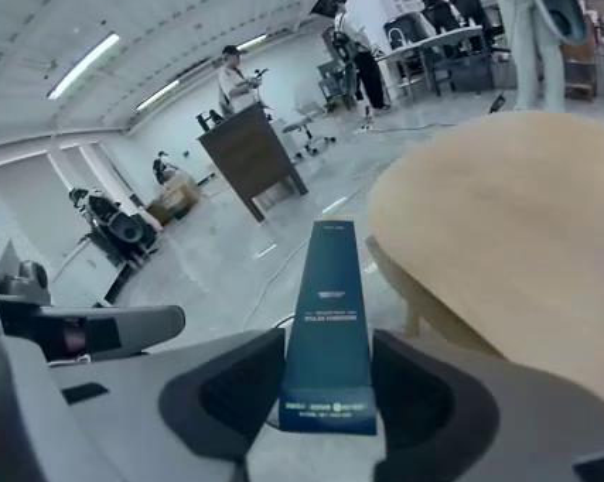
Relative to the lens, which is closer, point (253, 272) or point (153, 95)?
point (253, 272)

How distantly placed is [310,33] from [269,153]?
5441 millimetres

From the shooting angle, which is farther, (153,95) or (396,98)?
(153,95)

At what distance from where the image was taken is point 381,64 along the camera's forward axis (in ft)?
9.43

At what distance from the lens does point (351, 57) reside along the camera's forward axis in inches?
83.24

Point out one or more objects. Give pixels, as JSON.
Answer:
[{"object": "box", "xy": [330, 318]}, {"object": "round wooden table", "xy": [577, 245]}]

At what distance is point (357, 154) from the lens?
176.7 centimetres

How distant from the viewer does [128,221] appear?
98.51 inches

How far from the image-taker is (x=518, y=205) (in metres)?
0.16

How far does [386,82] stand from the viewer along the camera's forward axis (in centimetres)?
302.9

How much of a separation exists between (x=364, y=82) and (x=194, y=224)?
2.94 meters

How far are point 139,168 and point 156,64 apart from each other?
2.58m

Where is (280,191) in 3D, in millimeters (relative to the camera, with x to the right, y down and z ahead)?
(-202, -460, 1973)

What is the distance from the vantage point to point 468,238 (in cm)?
17.4

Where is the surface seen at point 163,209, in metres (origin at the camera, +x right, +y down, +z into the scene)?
(-2.598, -0.551, 3.693)

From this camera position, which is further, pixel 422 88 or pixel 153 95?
pixel 153 95

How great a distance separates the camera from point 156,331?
0.13 m

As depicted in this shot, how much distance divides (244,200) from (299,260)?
2.427 ft
